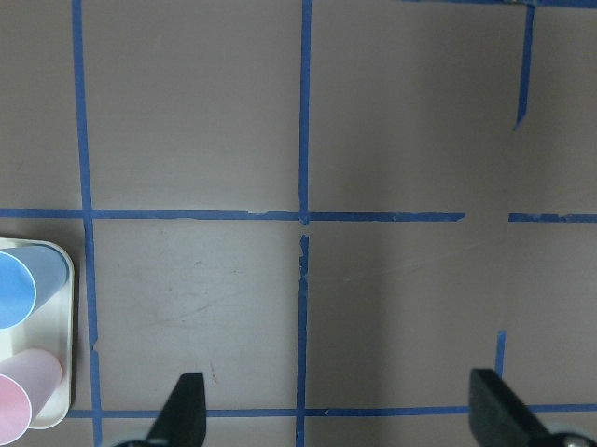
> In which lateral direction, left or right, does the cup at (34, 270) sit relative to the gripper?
left
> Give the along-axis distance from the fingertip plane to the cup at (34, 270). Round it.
about 24 cm
